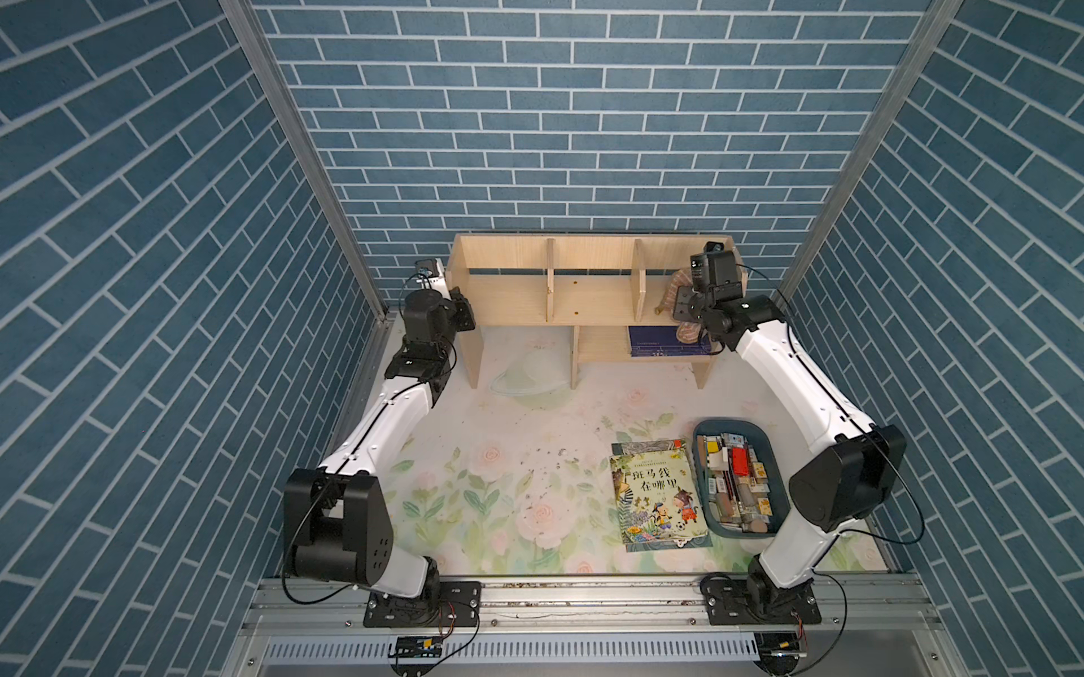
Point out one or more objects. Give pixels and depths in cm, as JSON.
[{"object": "red item in tray", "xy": [739, 462], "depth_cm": 90.3}, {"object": "teal storage tray", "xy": [744, 488], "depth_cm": 86.6}, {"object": "illustrated children's picture book", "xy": [661, 509], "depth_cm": 85.0}]
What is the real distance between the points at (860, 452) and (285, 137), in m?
1.14
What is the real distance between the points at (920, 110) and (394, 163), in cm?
105.9
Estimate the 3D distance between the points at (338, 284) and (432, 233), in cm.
27.0
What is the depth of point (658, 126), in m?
0.87
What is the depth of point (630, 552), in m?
0.81
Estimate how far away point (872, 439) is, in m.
0.49
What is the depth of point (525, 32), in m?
0.75
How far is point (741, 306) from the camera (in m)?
0.59
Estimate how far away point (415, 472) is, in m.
0.92
